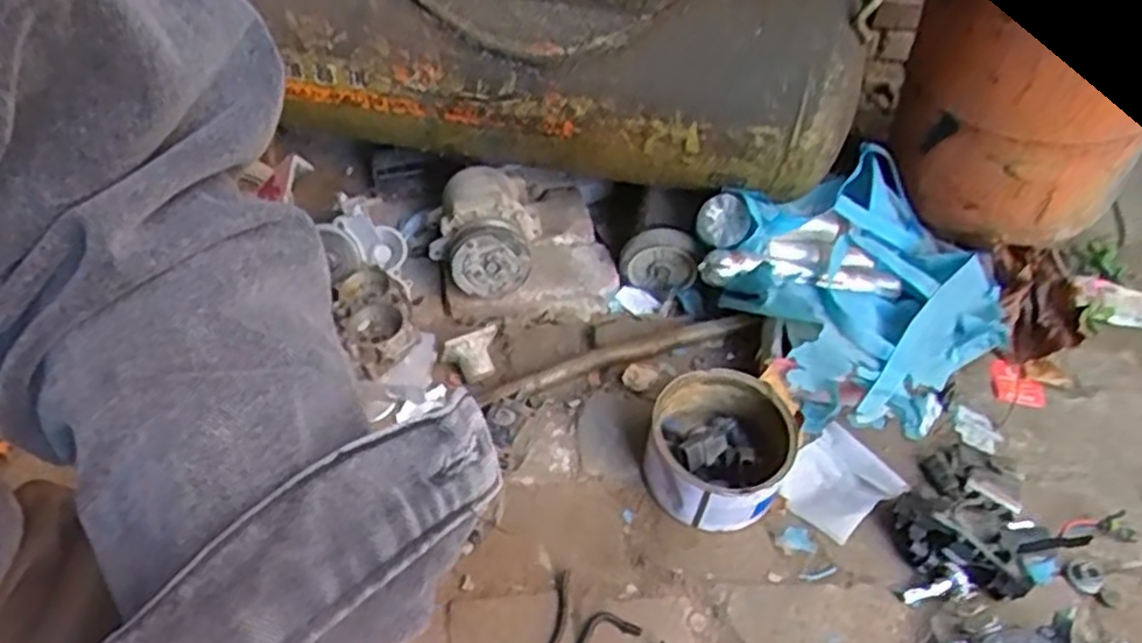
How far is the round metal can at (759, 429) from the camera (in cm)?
91.0
